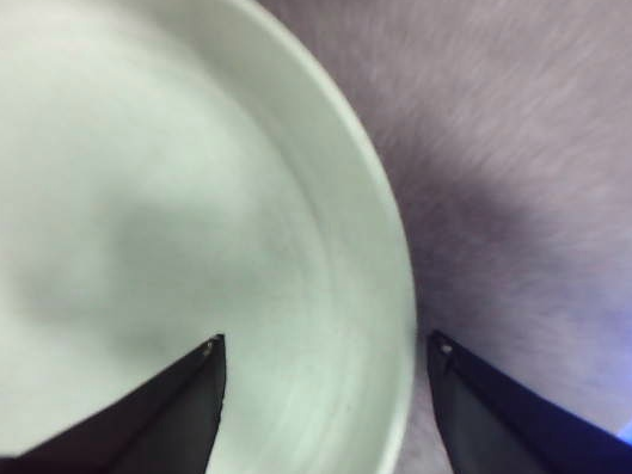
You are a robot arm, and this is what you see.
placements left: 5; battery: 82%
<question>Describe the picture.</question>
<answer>A blurry close-up shows part of a pale green plate on a greyish-purple surface, with two dark gripper fingertips at the bottom edge.</answer>
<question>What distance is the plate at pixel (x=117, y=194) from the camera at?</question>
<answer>163 mm.</answer>
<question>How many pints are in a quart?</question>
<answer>There are 2 pints in a quart.</answer>
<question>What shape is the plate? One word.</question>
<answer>Round</answer>
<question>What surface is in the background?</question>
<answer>A greyish-purple surface</answer>
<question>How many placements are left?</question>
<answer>5 placements</answer>
